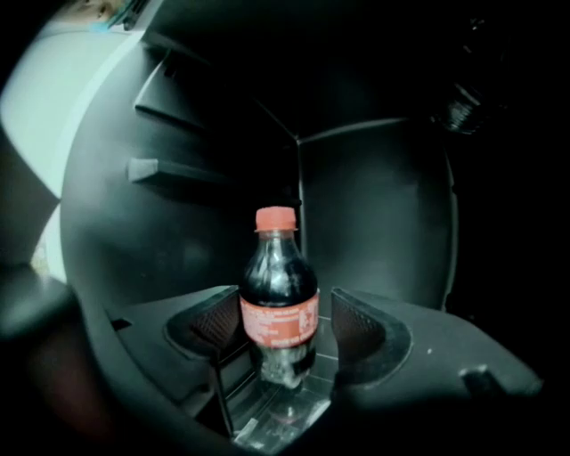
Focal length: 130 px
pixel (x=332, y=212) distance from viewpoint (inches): 9.4
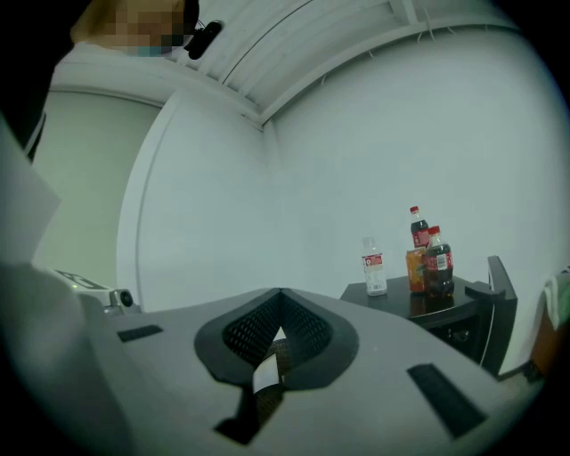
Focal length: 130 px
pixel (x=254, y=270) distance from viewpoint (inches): 34.4
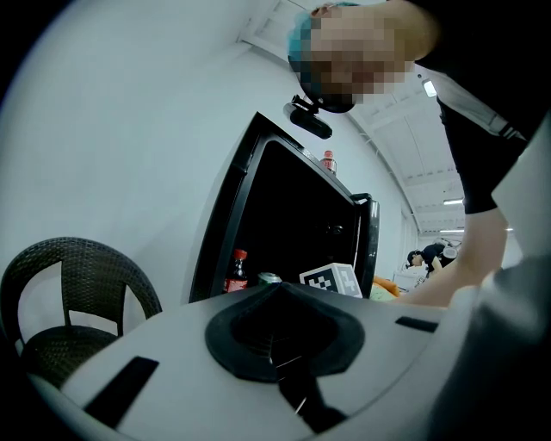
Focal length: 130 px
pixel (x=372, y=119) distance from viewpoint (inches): 54.3
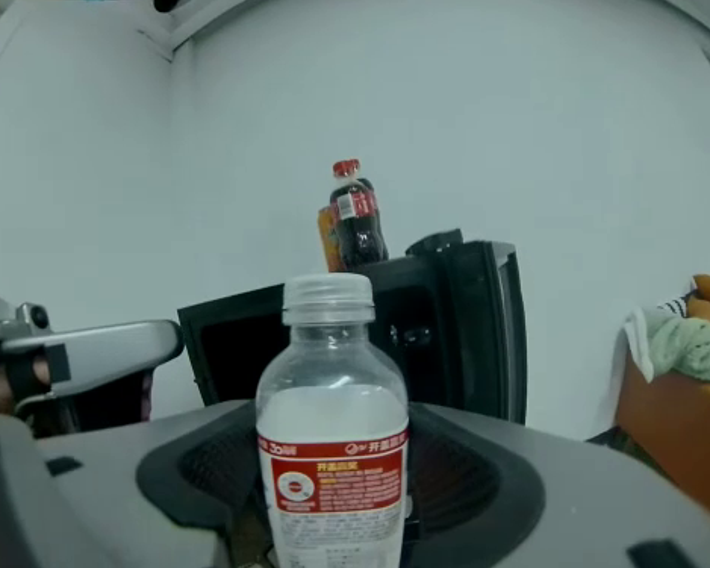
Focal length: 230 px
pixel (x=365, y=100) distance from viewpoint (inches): 30.6
